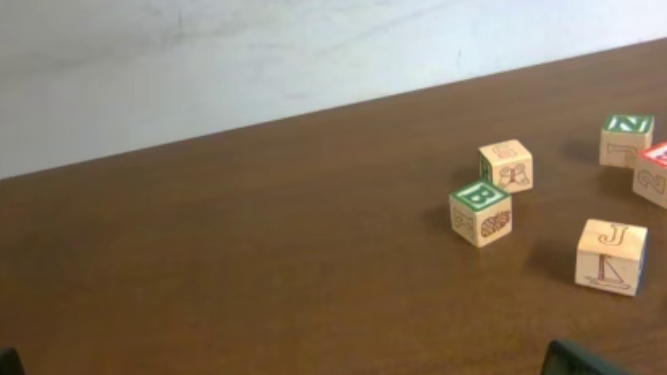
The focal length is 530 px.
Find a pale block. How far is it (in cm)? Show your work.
Pixel: (611, 248)
Opposite edges: (605, 290), (615, 223)
Apparent size = √((615 - 605)² + (290 - 223)²) = 68 px
True size ≈ 3.9 cm
Distance = focal length × true size / apparent size = 530 × 3.9 / 68 = 30.4 cm
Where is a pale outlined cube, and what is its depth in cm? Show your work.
Pixel: (482, 202)
Opposite edges: (453, 225), (511, 200)
Apparent size = √((511 - 453)² + (225 - 200)²) = 63 px
True size ≈ 4.2 cm
Distance = focal length × true size / apparent size = 530 × 4.2 / 63 = 35.3 cm
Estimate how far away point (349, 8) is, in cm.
57.4
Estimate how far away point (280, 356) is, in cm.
32.4
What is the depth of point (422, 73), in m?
0.611
